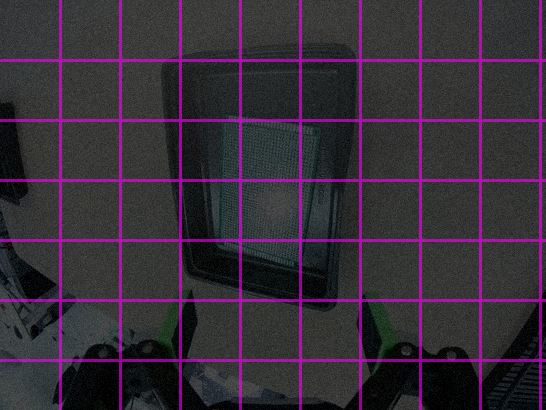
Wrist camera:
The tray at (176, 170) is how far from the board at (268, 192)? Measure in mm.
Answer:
76 millimetres
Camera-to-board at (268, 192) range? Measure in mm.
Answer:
245 millimetres
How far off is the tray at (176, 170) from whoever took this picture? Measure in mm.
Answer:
233 millimetres
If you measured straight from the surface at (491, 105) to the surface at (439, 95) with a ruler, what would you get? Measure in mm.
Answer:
39 millimetres
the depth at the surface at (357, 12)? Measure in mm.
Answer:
169 millimetres
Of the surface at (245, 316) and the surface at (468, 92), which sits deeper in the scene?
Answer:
the surface at (245, 316)
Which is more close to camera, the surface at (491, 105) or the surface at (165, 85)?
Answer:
the surface at (491, 105)
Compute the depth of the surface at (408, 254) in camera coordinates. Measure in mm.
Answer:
223 millimetres
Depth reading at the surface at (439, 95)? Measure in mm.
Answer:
171 millimetres
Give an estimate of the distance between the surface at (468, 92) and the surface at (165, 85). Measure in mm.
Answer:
215 millimetres
